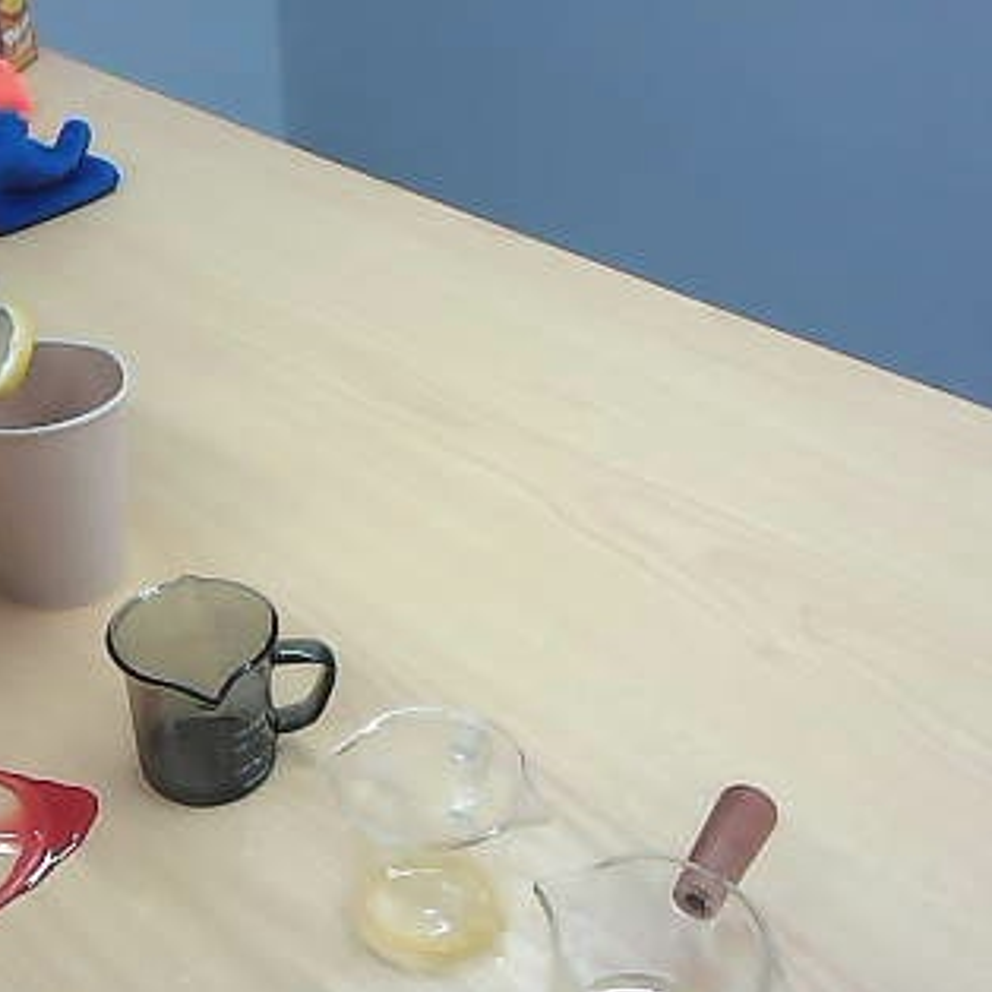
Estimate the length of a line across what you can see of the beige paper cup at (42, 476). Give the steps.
Physical size ~ 11.0 cm
Opposite edges: (33, 604), (53, 339)
Size in pixels = sqrt((53 - 33)**2 + (604 - 339)**2) = 266 px
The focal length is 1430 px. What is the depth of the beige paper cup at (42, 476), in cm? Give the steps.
Distance = focal length * physical size / size in pixels = 1430 * 11.0 / 266 = 59.1 cm
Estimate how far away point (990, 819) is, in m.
0.498
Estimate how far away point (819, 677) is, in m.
0.557
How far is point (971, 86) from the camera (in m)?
1.587
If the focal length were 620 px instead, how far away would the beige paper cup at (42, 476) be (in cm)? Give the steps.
Distance = focal length * physical size / size in pixels = 620 * 11.0 / 266 = 25.6 cm
